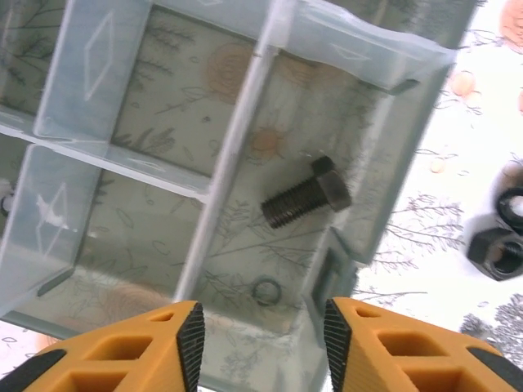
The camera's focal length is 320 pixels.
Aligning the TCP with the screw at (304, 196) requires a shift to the right.
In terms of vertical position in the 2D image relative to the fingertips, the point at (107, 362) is further down.
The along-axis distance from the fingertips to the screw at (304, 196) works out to 6.5cm.
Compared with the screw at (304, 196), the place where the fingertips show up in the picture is lower.
